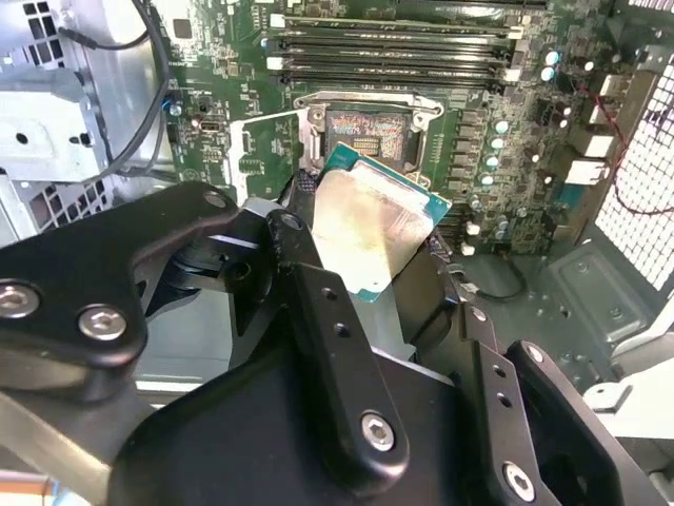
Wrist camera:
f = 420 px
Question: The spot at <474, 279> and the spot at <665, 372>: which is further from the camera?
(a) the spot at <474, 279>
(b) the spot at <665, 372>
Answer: a

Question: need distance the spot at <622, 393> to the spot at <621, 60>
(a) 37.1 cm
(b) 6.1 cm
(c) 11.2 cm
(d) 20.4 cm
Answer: d

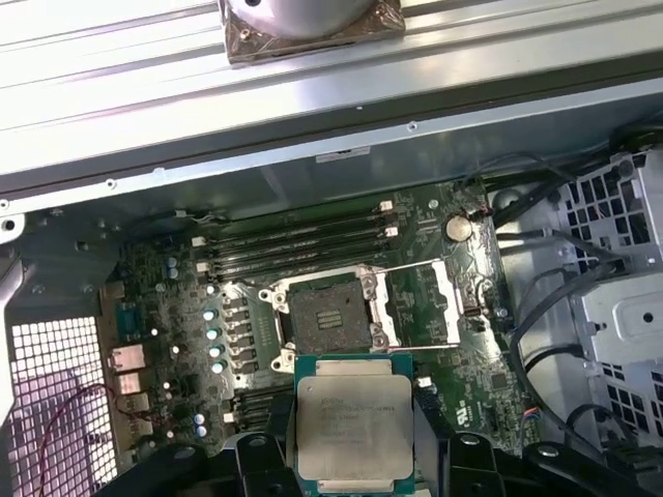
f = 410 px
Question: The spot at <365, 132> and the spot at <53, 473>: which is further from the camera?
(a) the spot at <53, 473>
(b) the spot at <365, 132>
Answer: a

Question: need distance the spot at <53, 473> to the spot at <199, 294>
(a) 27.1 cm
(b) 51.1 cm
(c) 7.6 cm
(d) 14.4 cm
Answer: d

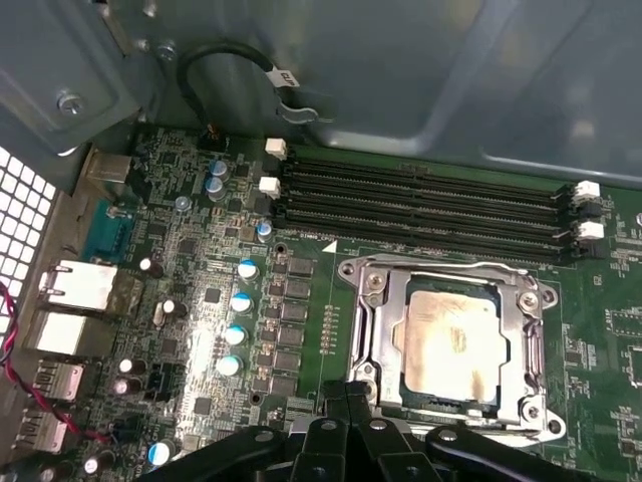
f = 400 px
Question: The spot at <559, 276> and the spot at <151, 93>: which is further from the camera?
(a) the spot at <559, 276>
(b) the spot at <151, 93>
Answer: a

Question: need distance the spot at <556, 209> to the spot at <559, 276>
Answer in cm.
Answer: 3.3 cm

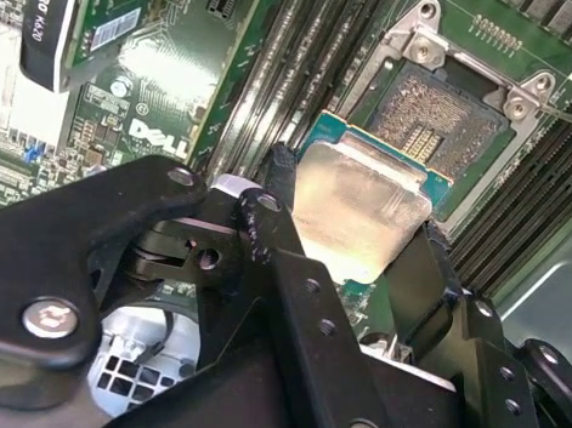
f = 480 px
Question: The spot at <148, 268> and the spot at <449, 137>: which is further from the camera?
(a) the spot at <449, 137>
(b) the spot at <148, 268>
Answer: a

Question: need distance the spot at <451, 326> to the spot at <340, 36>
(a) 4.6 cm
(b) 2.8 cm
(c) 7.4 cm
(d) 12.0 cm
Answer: d

